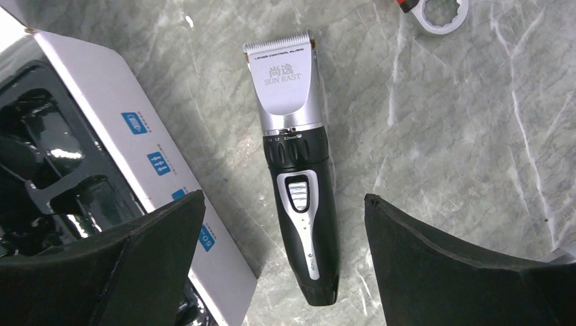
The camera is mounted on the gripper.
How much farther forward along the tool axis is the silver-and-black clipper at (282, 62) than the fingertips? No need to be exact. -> Approximately 3in.
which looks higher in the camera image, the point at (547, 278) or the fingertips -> The fingertips.
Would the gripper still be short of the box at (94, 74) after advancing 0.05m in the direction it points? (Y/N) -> Y.
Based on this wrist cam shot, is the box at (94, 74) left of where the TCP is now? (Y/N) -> Y.
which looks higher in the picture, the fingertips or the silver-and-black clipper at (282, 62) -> The silver-and-black clipper at (282, 62).
